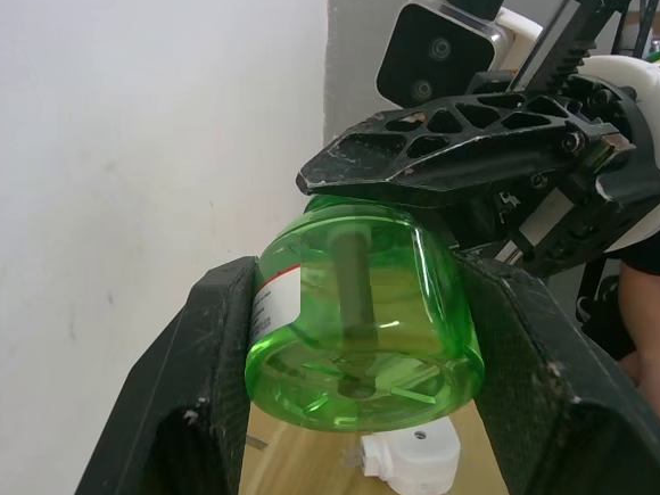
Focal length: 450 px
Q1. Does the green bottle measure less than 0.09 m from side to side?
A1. Yep

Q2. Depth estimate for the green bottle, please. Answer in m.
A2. Approximately 0.070 m

